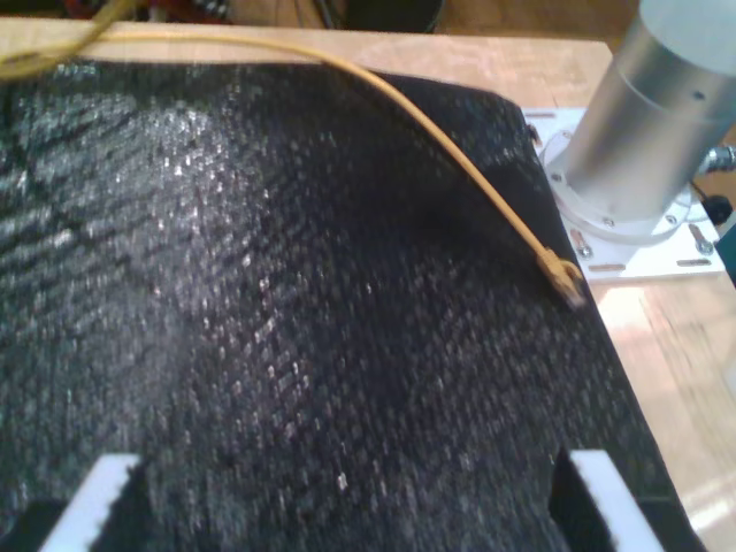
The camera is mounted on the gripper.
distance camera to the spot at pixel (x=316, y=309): 39.7 cm.
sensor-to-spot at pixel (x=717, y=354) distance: 50.8 cm.
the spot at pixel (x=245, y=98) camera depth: 48.3 cm.
